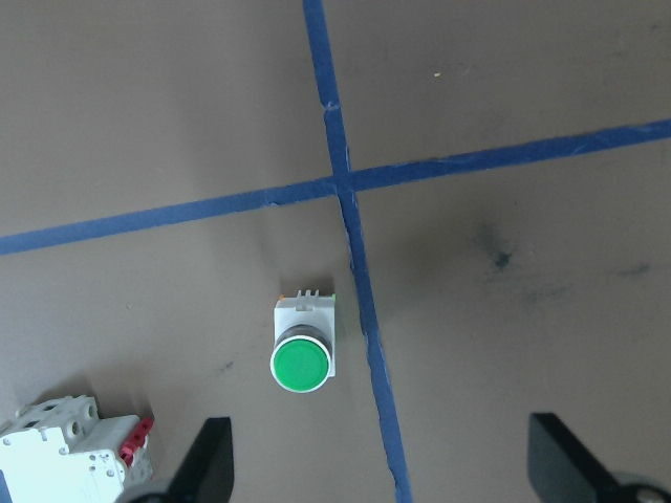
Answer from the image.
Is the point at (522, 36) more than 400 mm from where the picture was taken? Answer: no
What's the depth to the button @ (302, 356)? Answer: Roughly 21.2 cm.
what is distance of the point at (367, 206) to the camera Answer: I'd say 26.1 cm.
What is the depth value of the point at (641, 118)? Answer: Somewhere near 25.4 cm.
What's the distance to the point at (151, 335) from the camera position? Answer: That's 27.2 cm.
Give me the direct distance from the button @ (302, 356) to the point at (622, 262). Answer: Roughly 18.6 cm in a straight line.
